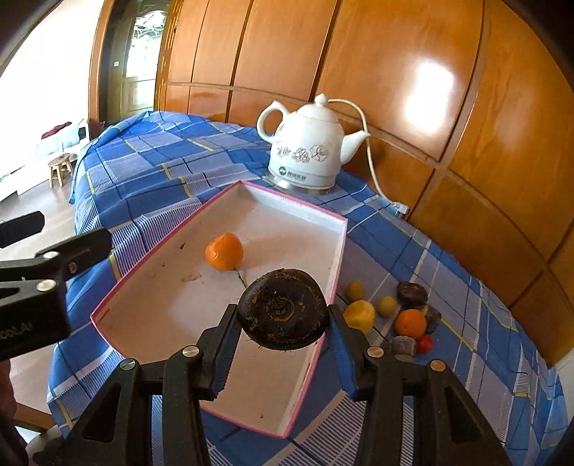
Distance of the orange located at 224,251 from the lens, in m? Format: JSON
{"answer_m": 0.224}
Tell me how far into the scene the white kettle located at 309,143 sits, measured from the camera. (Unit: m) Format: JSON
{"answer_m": 0.367}
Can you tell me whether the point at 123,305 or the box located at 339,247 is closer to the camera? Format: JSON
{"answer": "point at 123,305"}
